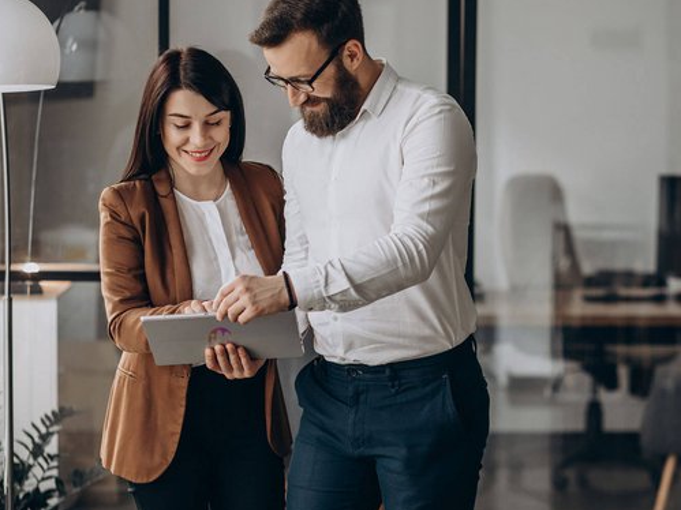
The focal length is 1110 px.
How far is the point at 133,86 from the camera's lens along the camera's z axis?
3.55 meters

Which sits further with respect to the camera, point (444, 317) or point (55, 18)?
point (55, 18)

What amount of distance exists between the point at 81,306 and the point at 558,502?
5.55 ft

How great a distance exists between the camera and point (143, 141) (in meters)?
2.53

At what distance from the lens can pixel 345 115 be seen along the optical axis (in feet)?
7.48

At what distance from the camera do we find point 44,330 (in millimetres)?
3614

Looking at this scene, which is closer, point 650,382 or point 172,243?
point 172,243

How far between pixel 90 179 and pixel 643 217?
5.83 ft

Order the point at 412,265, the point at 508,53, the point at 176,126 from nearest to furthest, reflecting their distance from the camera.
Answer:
the point at 412,265 → the point at 176,126 → the point at 508,53

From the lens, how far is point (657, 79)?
11.5 ft

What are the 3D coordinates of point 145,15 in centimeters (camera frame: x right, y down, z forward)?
(-62, -76, 351)

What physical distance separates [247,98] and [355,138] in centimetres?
129

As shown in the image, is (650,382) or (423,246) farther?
(650,382)

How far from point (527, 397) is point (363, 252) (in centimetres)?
172

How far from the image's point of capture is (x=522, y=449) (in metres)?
3.66

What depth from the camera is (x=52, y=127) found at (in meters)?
3.57

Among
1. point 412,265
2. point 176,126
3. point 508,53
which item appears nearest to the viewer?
point 412,265

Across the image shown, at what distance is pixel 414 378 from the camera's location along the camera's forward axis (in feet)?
7.47

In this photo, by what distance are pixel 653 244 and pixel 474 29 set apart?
897mm

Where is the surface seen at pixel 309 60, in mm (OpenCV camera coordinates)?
(-63, -390, 2225)

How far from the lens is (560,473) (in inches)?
144

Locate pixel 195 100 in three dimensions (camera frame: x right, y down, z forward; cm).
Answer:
(-32, -34, 247)

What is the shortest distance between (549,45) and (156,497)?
1.90 m
